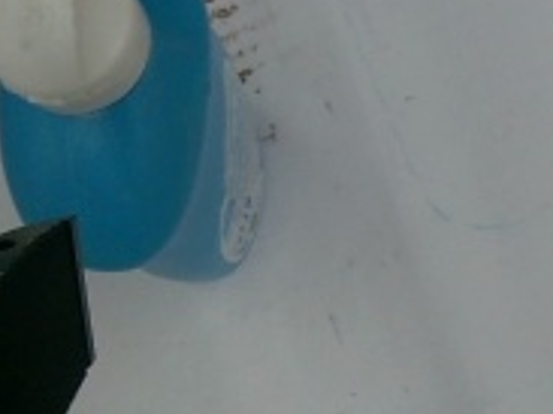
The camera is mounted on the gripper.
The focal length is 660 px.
Along the camera's viewing axis, the spot at (x=267, y=321) is 12.2 inches out.
Of the spot at (x=113, y=164) and the spot at (x=216, y=294), nearest the camera position is the spot at (x=113, y=164).
The real-world distance between the spot at (x=216, y=294) and the spot at (x=167, y=137) is approximately 6.6 inches.
The range from the camera to the spot at (x=167, y=137) is 6.1 inches.
